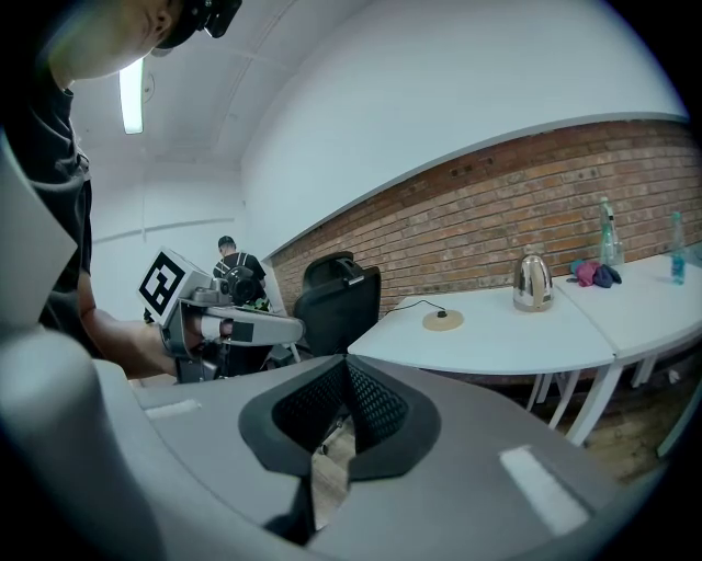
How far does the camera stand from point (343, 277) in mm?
660

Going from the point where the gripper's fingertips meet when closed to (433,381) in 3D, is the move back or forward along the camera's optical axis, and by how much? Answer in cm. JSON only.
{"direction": "back", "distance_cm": 4.1}

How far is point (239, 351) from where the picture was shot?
0.160 m

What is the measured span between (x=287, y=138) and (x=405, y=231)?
1.448 m

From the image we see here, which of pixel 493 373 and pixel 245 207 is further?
pixel 245 207

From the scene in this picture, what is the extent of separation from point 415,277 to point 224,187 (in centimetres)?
286.1

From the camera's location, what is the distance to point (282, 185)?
1482 millimetres

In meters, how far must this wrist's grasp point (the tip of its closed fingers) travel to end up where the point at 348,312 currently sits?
0.649

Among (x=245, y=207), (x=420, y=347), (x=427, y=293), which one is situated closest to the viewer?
(x=420, y=347)

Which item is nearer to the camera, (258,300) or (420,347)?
(420,347)

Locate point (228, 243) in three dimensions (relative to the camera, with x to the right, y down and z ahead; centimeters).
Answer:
(-122.7, -30.4, 146.8)

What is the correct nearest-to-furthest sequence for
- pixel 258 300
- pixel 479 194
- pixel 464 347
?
pixel 464 347 → pixel 479 194 → pixel 258 300

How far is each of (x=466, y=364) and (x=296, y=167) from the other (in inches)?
66.68

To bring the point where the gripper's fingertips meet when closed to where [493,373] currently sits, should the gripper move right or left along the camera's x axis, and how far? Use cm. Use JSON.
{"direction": "right", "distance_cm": 35.0}

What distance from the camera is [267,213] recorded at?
1788mm

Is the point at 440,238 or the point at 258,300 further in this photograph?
the point at 258,300

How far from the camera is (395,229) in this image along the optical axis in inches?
40.09

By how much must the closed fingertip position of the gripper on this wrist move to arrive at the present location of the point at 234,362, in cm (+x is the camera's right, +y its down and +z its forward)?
(-12.6, 5.0, 5.1)

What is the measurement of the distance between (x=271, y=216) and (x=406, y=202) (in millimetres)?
1476

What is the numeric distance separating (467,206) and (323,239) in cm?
113.2

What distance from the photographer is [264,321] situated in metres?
0.150

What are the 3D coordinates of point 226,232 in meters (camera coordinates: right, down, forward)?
(-1.750, -0.582, 2.028)

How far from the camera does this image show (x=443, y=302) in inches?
30.35

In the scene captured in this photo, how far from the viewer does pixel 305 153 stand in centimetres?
119.3

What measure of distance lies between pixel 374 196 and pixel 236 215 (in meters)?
2.188

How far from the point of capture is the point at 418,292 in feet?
3.288

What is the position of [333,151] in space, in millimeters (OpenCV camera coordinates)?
(-108, -852, 1010)
